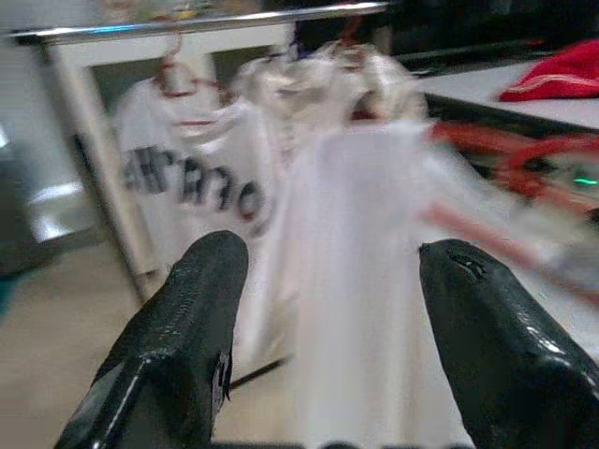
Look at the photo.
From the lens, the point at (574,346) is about six centimetres away.
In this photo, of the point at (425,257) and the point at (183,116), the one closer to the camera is the point at (425,257).
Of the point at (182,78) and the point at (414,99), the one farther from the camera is the point at (414,99).
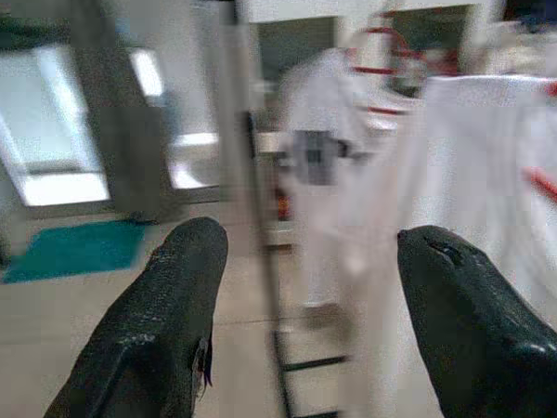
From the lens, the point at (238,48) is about fifty-one centimetres away.
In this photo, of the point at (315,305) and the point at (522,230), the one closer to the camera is the point at (522,230).
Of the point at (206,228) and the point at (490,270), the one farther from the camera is the point at (206,228).
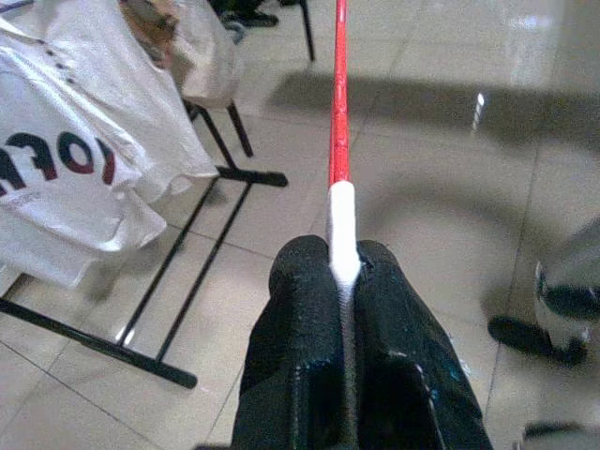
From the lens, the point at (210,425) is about ninety-three centimetres away.
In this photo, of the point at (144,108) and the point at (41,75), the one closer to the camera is the point at (41,75).
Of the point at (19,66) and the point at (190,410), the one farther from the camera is the point at (190,410).
